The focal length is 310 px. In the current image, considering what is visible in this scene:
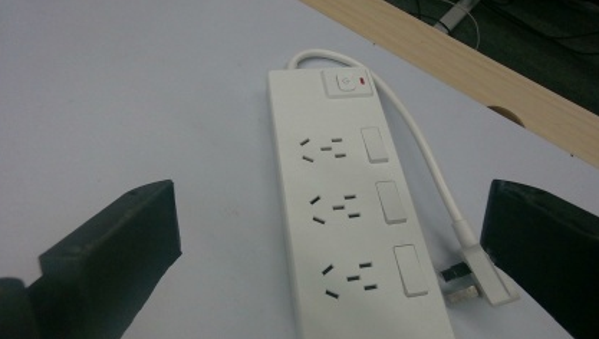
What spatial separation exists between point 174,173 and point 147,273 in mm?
164

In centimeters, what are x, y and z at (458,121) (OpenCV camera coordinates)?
(14.0, -4.2, 27.3)

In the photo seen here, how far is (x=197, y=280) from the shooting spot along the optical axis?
0.196 m

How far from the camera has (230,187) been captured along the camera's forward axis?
0.227 meters

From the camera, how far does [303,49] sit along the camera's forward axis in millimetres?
296

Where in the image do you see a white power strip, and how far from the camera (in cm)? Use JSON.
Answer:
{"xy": [348, 214], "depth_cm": 19.9}

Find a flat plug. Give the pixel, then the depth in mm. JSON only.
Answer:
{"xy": [479, 275], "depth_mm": 183}

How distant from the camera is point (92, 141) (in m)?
0.234

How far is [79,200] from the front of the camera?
0.699 ft

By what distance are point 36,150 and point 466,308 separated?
1.053 ft

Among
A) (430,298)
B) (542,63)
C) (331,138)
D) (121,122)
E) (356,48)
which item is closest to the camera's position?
(430,298)

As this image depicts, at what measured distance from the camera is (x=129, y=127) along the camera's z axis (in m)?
0.242

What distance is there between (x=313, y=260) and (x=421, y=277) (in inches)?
2.52

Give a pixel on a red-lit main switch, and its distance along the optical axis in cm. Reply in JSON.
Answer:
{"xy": [346, 82], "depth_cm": 24.5}

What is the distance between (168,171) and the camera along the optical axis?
228 mm

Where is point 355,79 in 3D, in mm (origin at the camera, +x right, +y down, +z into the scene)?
(45, -72, 249)

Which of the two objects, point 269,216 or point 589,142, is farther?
point 589,142

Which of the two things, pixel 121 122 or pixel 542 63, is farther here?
pixel 542 63

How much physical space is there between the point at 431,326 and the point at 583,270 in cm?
12.9

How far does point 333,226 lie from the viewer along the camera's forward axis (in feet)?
0.637
